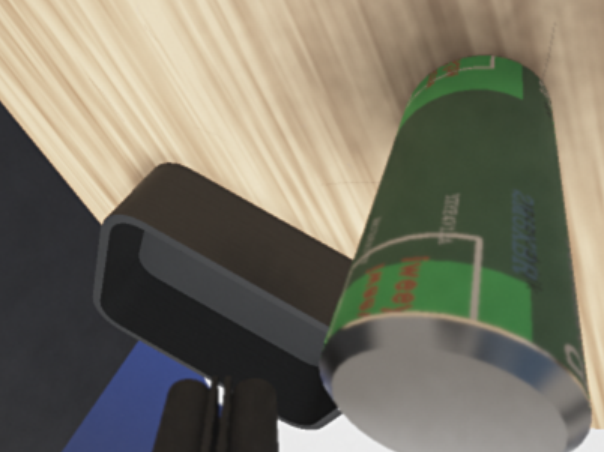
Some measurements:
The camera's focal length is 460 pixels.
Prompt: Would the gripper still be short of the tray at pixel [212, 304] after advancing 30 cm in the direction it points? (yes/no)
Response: No

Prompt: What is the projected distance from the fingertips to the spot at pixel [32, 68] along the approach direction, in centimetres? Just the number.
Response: 17.7

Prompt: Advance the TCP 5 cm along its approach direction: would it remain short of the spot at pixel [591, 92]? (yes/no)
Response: Yes

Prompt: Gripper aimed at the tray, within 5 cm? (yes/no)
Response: No

